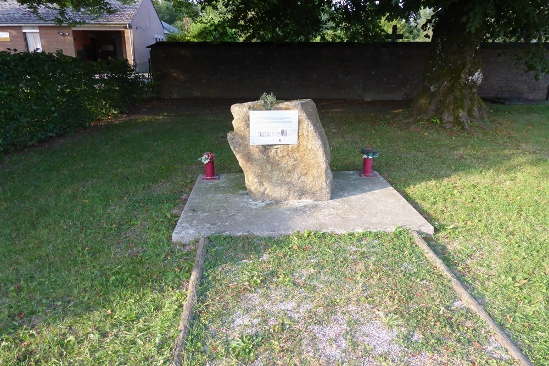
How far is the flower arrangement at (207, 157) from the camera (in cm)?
585.5
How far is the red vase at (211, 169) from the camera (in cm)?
598.0
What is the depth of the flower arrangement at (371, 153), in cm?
602.3
